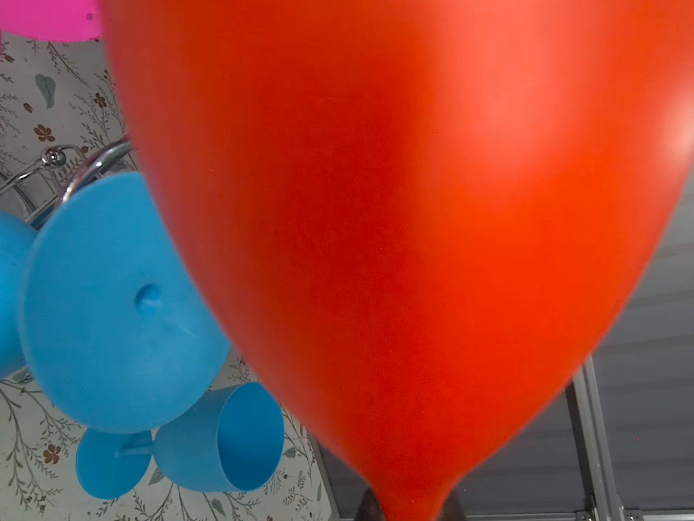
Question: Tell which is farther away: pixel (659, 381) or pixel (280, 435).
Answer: pixel (659, 381)

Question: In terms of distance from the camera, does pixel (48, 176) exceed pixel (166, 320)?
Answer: yes

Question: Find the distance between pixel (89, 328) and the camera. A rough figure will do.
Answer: 0.13 m

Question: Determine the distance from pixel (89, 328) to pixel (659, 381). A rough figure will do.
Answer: 0.64 m

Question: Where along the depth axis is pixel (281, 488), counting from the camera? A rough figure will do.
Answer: 0.64 m

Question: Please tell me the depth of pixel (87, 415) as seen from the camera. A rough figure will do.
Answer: 0.13 m

